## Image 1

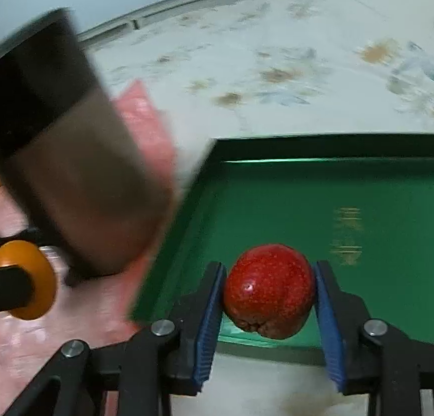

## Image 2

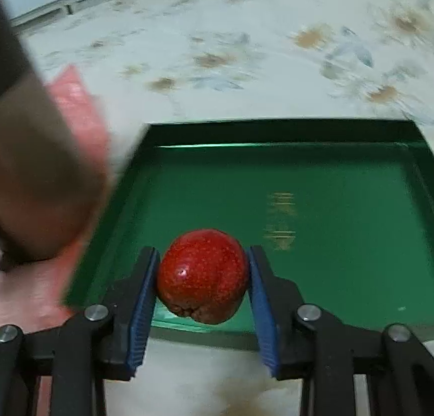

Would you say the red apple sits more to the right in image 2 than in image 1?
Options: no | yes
no

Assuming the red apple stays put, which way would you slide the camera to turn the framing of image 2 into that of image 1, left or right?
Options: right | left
left

